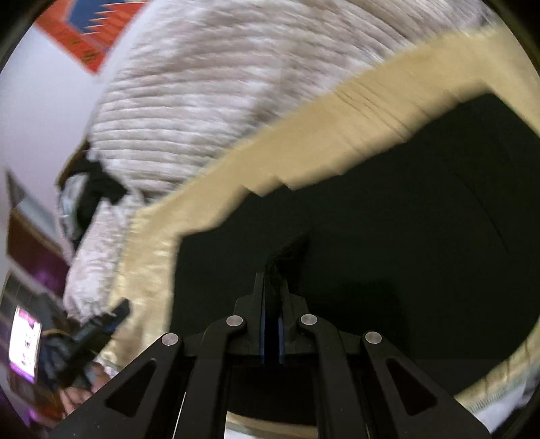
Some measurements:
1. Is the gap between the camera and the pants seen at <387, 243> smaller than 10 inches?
Yes
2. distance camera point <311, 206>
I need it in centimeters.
17.8 centimeters
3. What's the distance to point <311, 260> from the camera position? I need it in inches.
5.8 inches
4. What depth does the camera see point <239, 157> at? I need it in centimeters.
38.4 centimeters
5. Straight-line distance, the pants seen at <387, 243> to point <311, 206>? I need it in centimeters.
7.7 centimeters
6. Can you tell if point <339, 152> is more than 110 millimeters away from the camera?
Yes
